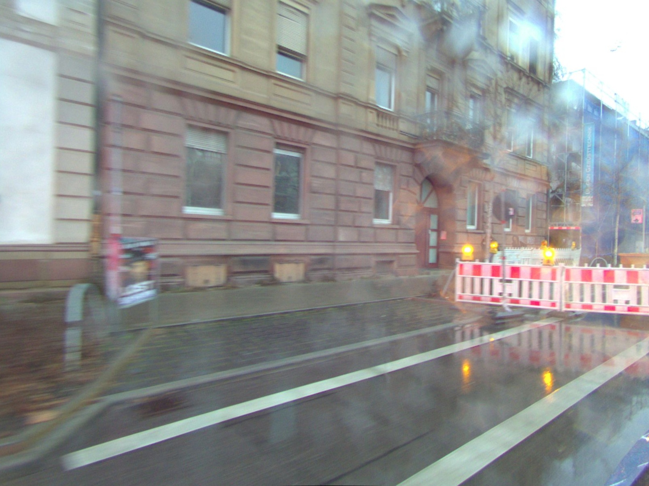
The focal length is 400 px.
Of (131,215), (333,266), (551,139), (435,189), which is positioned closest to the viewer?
(131,215)

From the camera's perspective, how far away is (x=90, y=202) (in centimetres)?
776

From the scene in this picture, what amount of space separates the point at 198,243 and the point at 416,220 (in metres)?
8.71

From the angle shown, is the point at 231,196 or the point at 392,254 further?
the point at 392,254

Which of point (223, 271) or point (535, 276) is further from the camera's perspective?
point (223, 271)

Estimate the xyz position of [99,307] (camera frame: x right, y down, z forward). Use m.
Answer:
(-3.49, 0.96, 6.34)

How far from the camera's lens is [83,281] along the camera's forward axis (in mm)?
7647

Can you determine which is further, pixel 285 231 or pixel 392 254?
pixel 392 254

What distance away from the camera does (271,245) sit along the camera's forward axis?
10327 millimetres

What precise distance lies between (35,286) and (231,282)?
12.2 ft

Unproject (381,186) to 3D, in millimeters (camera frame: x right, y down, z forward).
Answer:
(1839, -1746, 12984)

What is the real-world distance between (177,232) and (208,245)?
2.49ft

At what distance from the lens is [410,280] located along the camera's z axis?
12086mm

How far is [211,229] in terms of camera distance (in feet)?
30.5

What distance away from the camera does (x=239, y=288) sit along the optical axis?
9355 millimetres

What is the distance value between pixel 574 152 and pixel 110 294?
22.6 meters

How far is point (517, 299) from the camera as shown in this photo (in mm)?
8766

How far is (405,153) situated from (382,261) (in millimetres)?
3521

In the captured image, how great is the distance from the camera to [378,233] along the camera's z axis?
1270 cm

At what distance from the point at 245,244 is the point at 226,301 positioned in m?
2.31

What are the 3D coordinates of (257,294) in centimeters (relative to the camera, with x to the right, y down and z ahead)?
(-144, 107, 873)

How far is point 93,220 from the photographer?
7805 mm

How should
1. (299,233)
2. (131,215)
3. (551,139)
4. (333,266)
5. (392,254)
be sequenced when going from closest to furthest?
(131,215) < (299,233) < (333,266) < (392,254) < (551,139)
